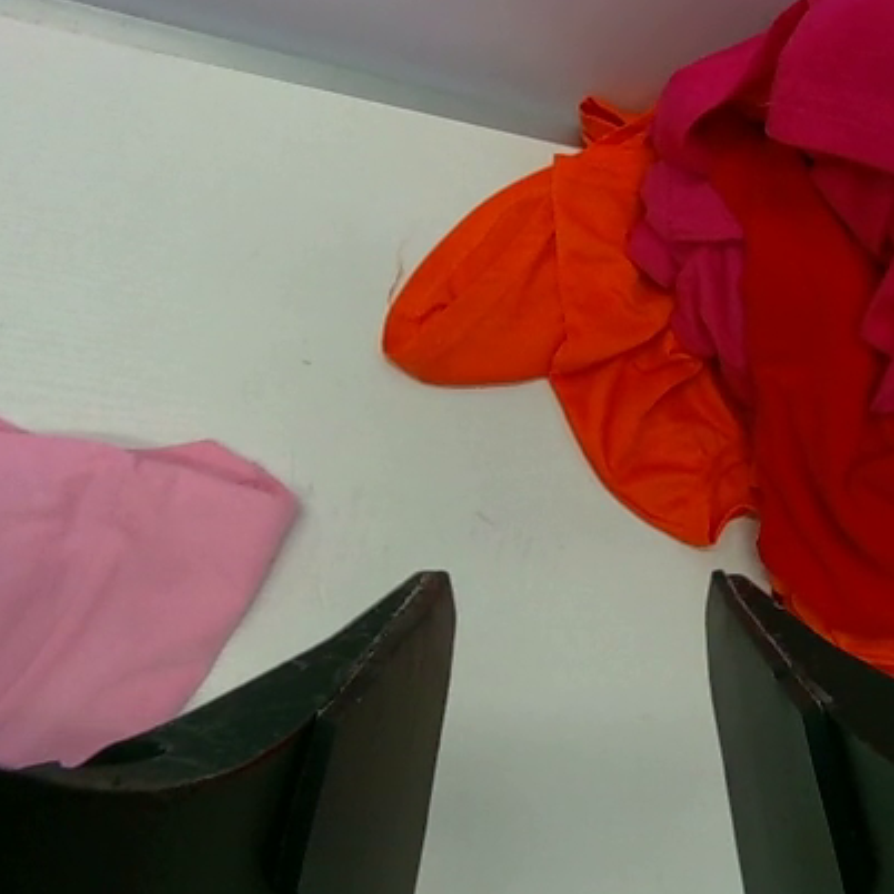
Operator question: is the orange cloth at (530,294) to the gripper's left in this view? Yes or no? yes
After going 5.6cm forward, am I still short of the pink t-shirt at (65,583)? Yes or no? yes
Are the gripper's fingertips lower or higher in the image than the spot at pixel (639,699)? higher
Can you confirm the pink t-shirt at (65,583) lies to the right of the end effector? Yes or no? no
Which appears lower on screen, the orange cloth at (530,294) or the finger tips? the finger tips
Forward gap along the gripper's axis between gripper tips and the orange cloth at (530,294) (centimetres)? 32.3
